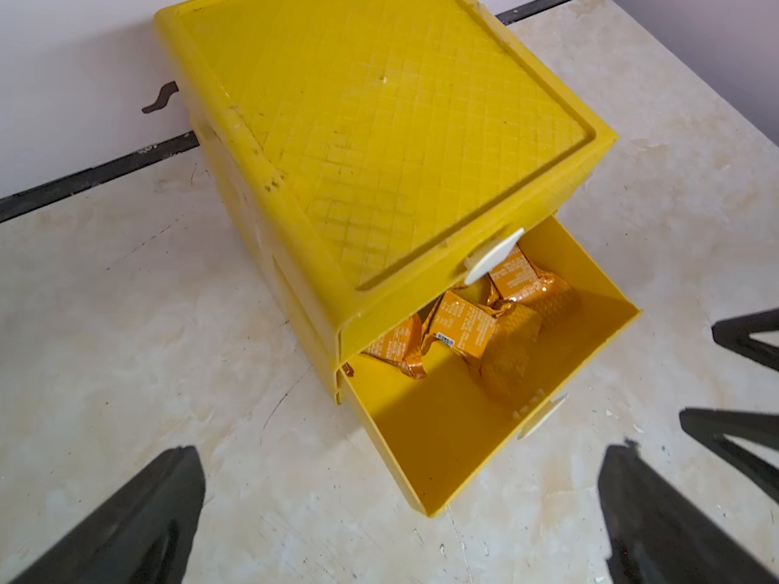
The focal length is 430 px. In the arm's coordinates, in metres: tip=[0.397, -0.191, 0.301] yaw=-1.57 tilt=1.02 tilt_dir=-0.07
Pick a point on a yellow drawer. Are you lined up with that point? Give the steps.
Yellow drawer: pixel (434, 423)
Where the gripper would land if lowered straight down: (352, 498)
Offset right in the picture ≈ 0.051 m
Offset up in the picture ≈ 0.039 m
Picture right, in the arm's axes = (cos(yaw), sin(yaw)) = (cos(-1.57), sin(-1.57)) = (0.001, -1.000)
Picture up, in the arm's axes = (-sin(yaw), cos(yaw)) = (1.000, 0.001)
Move = offset right × picture right + offset up × picture up = 0.051 × (0.001, -1.000) + 0.039 × (1.000, 0.001) = (0.039, -0.051) m
Target = tip + move = (0.397, -0.191) + (0.039, -0.051) = (0.436, -0.242) m
Length of the move = √(0.039² + (-0.051)²) = 0.064 m
Lined up (within 0.02 m)? 0.064 ≥ 0.02, so no
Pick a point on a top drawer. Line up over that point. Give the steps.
Top drawer: pixel (405, 138)
Where the gripper would land if lowered straight down: (352, 498)
Offset right in the picture ≈ 0.015 m
Offset up in the picture ≈ 0.147 m
Picture right, in the arm's axes = (cos(yaw), sin(yaw)) = (cos(-1.57), sin(-1.57)) = (0.001, -1.000)
Picture up, in the arm's axes = (-sin(yaw), cos(yaw)) = (1.000, 0.001)
Move = offset right × picture right + offset up × picture up = 0.015 × (0.001, -1.000) + 0.147 × (1.000, 0.001) = (0.147, -0.015) m
Target = tip + move = (0.397, -0.191) + (0.147, -0.015) = (0.544, -0.206) m
Length of the move = √(0.147² + (-0.015)²) = 0.148 m
Lined up before moving (within 0.02 m)? 0.148 ≥ 0.02, so no
